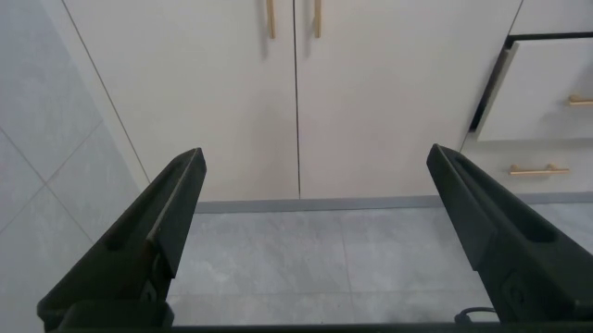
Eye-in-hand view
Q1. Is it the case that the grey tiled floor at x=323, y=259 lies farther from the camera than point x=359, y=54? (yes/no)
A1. yes

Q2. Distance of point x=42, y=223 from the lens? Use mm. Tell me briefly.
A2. Seen from the camera, point x=42, y=223 lies at a depth of 509 mm.

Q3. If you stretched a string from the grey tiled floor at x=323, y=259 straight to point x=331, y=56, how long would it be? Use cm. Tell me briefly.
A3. The grey tiled floor at x=323, y=259 and point x=331, y=56 sit about 56.3 cm from each other.

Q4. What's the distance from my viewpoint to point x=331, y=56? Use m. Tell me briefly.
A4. The distance between the lens and point x=331, y=56 is 0.612 m.

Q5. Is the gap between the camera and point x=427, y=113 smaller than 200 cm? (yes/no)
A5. yes

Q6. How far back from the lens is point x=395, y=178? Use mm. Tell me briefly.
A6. The distance between the lens and point x=395, y=178 is 855 mm.

